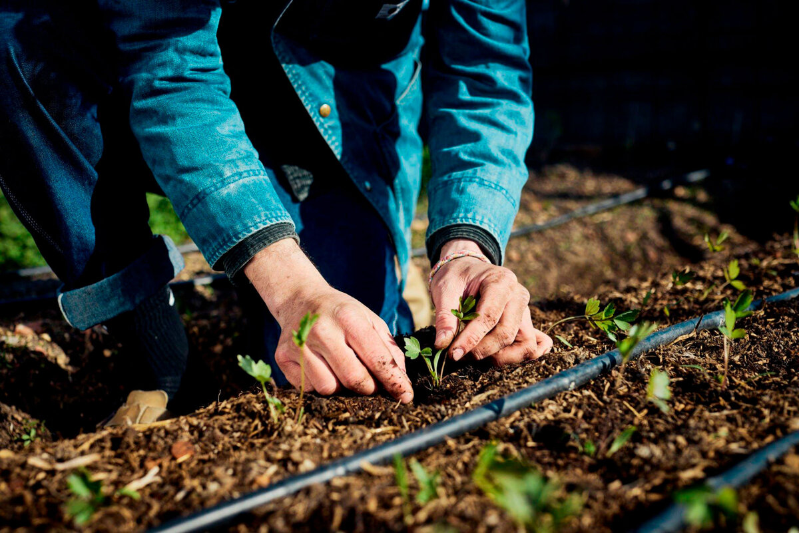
Prompt: How much jaw opening does the dark sock located at (154, 343) require?
1. 0.052 m
2. 0.030 m
3. 0.091 m
4. 0.158 m
Response: 3. 0.091 m

Prompt: Roughly how long would you say the beaded bracelet located at (455, 257) is?
1. 0.044 m
2. 0.069 m
Response: 2. 0.069 m

Prompt: Roughly how long would you say the plant sprout in background located at (301, 345) is?
1. 0.051 m
2. 0.104 m
3. 0.025 m
4. 0.212 m
Response: 2. 0.104 m

Prompt: The rolled denim cuff located at (122, 287) — depth?
1. 0.865 m
2. 0.553 m
Response: 1. 0.865 m

Prompt: Does the plant sprout in background located at (301, 345) or the tan leather boot located at (140, 409) sit farther from the camera?
1. the plant sprout in background
2. the tan leather boot
Response: 2. the tan leather boot

